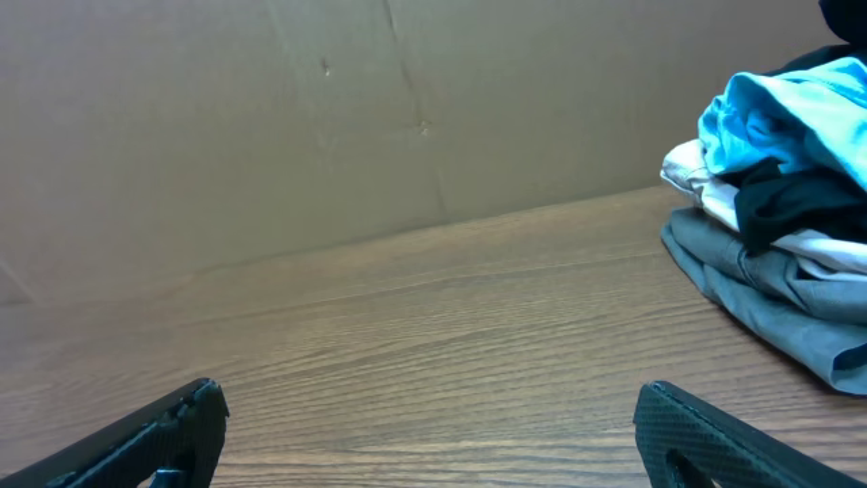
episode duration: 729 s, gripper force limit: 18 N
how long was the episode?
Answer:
The episode lasted 729 s.
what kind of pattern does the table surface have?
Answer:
It has a brown wood-grain pattern with streaky lines.
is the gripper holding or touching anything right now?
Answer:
No, the two fingers are open and there's nothing between them.
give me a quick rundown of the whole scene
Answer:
A messy stack of folded cloth in light blue, black, white and grey sits on the right side of a wood-grain surface. Behind it is a plain brownish-grey panel with a few small marks. Two dark gripper fingers show at the bottom edge, and the rest of the surface is clear.
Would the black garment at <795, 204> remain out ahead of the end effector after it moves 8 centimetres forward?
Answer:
Yep.
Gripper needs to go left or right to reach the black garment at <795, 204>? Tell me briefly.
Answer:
Right, that's it.
